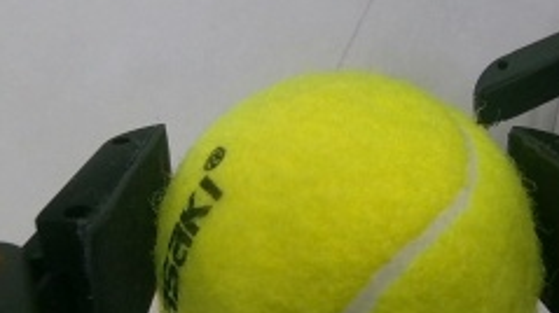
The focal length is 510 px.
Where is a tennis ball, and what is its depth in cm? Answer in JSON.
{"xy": [349, 262], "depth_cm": 6.9}
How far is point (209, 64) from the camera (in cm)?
18.5
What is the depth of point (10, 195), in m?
0.149
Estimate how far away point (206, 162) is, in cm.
8.1
